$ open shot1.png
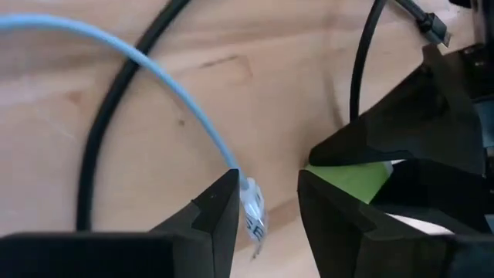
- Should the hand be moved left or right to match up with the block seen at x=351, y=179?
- Right.
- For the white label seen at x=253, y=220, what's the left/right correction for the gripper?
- 0.6 cm to the left.
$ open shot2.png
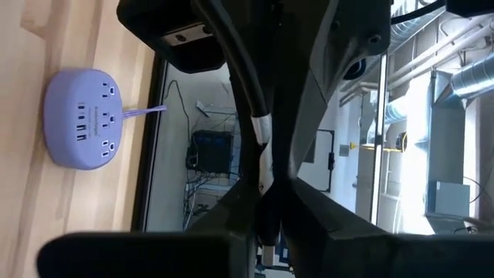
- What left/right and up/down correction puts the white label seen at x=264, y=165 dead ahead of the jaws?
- 0.4 cm to the left, 1.4 cm up.
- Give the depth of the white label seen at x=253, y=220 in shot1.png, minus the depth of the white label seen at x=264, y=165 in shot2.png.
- 4.1 cm.
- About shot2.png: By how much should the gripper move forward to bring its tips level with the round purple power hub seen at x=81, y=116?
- 14.2 cm.
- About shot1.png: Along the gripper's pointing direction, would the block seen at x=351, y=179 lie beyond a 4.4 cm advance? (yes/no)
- No.
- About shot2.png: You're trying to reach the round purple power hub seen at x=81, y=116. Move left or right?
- Left.
